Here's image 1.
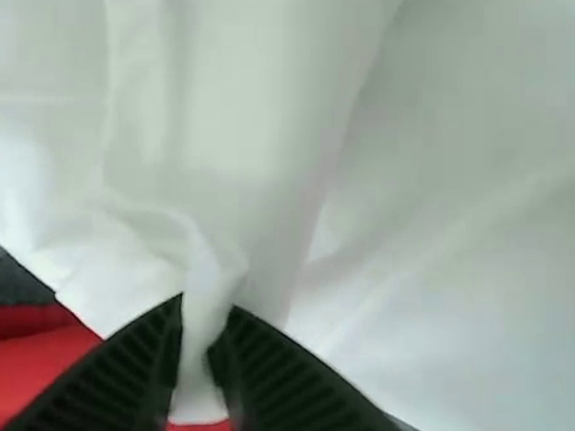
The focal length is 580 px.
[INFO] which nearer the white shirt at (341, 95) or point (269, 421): point (269, 421)
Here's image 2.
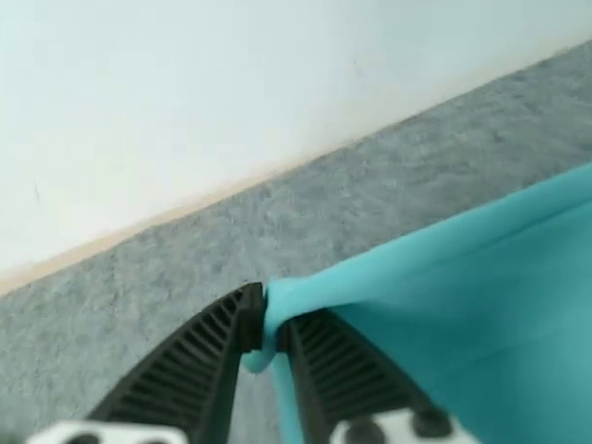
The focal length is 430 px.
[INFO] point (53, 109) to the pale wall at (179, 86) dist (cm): 6.7
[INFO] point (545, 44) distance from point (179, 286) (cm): 27.5
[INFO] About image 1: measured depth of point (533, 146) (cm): 14.6
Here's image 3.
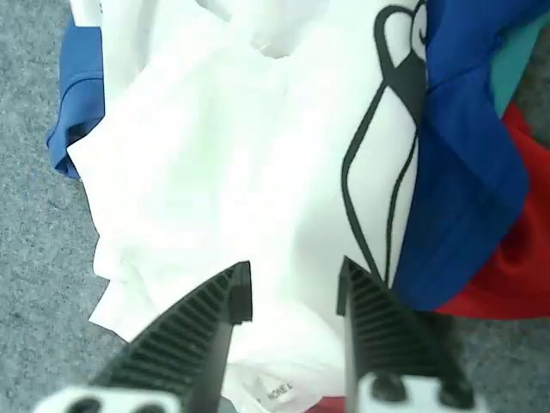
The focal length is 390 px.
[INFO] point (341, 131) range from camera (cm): 15.1
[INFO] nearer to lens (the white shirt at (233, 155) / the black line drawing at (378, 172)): black line drawing
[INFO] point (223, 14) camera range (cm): 17.0
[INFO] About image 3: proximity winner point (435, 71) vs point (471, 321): point (435, 71)
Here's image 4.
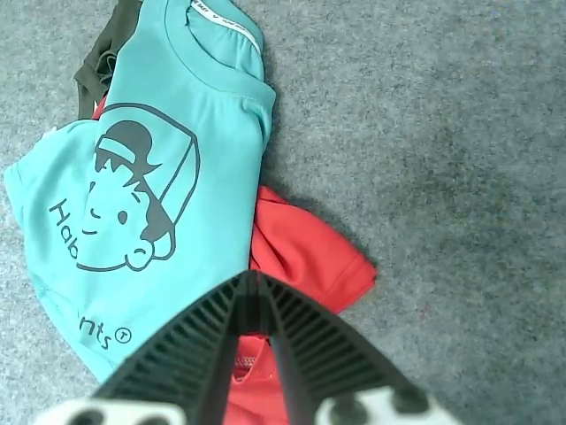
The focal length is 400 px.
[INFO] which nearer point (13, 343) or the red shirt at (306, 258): red shirt at (306, 258)
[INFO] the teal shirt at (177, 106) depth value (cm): 31.5
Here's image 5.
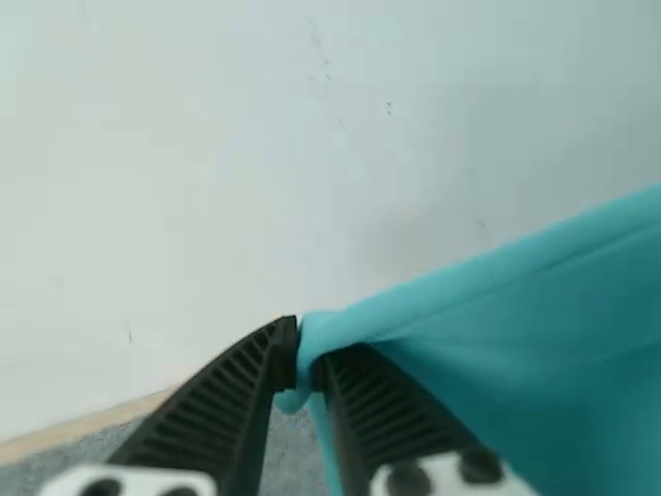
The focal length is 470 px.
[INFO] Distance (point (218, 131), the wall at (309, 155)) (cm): 4.3
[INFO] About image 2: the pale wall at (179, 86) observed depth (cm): 23.9
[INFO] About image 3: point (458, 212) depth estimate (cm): 15.9
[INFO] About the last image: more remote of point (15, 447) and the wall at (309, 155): point (15, 447)
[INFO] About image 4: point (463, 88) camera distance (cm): 29.8
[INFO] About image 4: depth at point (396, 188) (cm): 29.4
